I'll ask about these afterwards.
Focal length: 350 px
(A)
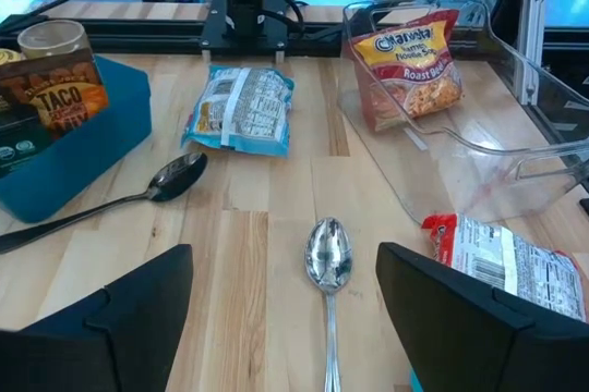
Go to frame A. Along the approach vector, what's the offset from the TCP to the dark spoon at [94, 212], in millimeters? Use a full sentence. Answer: The along-axis distance from the fingertips to the dark spoon at [94, 212] works out to 210 mm.
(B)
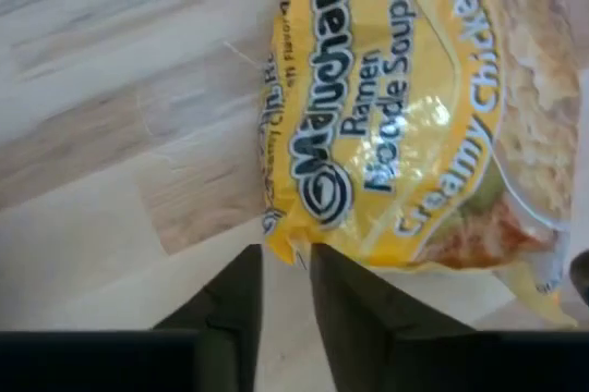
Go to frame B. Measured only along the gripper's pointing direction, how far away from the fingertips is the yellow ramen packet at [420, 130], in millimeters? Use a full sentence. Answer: The gripper's remaining advance to be level with the yellow ramen packet at [420, 130] is 11 mm.
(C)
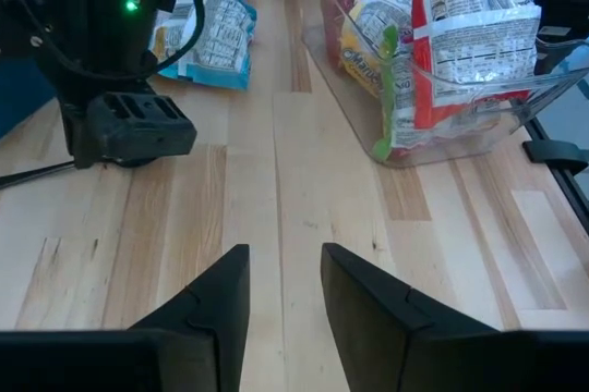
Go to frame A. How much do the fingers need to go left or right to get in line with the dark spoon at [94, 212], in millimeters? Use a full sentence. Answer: Compared with the fingertips, the dark spoon at [94, 212] sits off to the side by 165 mm to the left.
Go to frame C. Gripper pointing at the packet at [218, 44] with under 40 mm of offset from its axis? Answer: no
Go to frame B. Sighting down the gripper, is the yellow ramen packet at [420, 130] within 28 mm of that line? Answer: no
